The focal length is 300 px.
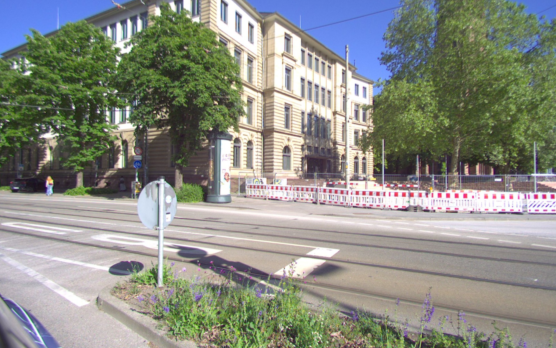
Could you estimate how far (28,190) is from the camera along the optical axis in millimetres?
30991

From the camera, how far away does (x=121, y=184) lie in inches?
1229

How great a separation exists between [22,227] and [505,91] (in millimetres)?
29106

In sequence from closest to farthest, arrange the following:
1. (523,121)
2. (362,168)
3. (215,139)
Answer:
(215,139) < (523,121) < (362,168)

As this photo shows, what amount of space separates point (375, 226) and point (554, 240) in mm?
4532

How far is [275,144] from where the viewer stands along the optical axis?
34020 millimetres

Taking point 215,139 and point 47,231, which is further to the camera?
point 215,139

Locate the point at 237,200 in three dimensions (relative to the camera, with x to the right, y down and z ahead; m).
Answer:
(-2.94, 1.88, 22.19)

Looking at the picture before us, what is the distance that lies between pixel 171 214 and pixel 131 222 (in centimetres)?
278

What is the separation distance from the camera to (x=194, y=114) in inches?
731

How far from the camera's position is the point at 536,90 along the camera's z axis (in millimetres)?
26401

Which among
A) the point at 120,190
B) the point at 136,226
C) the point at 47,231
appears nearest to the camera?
the point at 47,231

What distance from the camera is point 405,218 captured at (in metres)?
12.6

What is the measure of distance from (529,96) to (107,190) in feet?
123

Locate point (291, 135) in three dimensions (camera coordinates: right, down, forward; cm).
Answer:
(158, -445, 3635)

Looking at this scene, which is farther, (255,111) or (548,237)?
(255,111)

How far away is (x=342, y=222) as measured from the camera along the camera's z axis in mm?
11360

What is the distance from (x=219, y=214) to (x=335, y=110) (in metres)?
35.8

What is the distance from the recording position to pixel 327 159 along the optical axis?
4275cm

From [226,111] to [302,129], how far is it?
21999 mm

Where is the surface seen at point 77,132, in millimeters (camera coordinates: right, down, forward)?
(-17315, -3451, 25905)

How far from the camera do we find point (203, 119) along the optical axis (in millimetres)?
21487

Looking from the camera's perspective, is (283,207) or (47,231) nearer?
(47,231)
